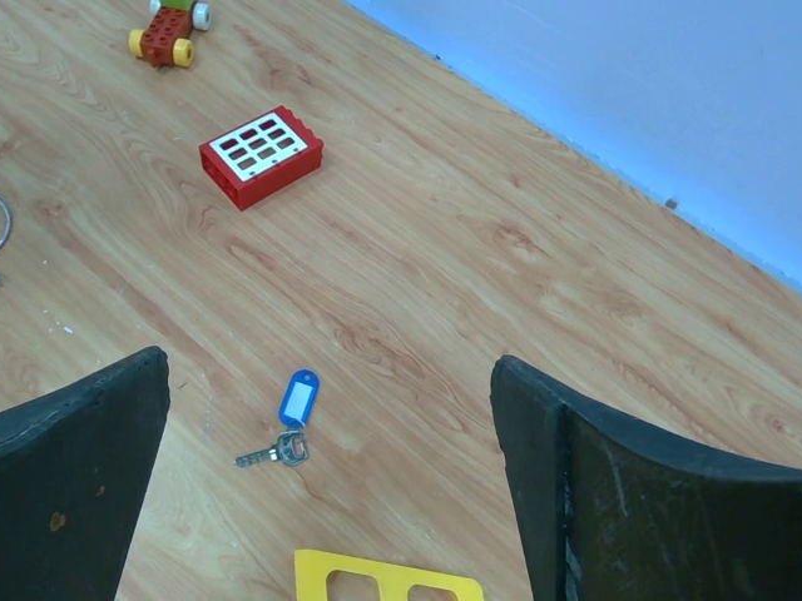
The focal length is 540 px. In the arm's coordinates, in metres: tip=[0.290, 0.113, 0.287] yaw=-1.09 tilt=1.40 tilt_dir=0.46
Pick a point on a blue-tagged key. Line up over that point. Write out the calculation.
Blue-tagged key: at (302, 391)
Spot straight below the gripper: (293, 511)
Gap right in the picture ≈ 0.002 m
Gap up in the picture ≈ 0.088 m
Picture right, in the arm's axes = (cos(yaw), sin(yaw)) = (cos(-1.09), sin(-1.09)) = (0.462, -0.887)
Picture up, in the arm's axes = (-sin(yaw), cos(yaw)) = (0.887, 0.462)
Move = gap right × picture right + gap up × picture up = 0.002 × (0.462, -0.887) + 0.088 × (0.887, 0.462) = (0.079, 0.039) m
Target = tip + move = (0.290, 0.113) + (0.079, 0.039) = (0.369, 0.152) m
Length of the move = √(0.079² + 0.039²) = 0.088 m
Lined up to begin with (within 0.02 m)? 0.088 ≥ 0.02, so no
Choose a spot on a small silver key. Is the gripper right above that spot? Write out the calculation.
Small silver key: at (287, 451)
Spot straight below the gripper: (293, 511)
Gap right in the picture ≈ -0.007 m
Gap up in the picture ≈ 0.042 m
Picture right, in the arm's axes = (cos(yaw), sin(yaw)) = (cos(-1.09), sin(-1.09)) = (0.462, -0.887)
Picture up, in the arm's axes = (-sin(yaw), cos(yaw)) = (0.887, 0.462)
Move = gap right × picture right + gap up × picture up = -0.007 × (0.462, -0.887) + 0.042 × (0.887, 0.462) = (0.034, 0.026) m
Target = tip + move = (0.290, 0.113) + (0.034, 0.026) = (0.324, 0.139) m
Length of the move = √(0.034² + 0.026²) = 0.043 m
Lined up (within 0.02 m)? 0.043 ≥ 0.02, so no
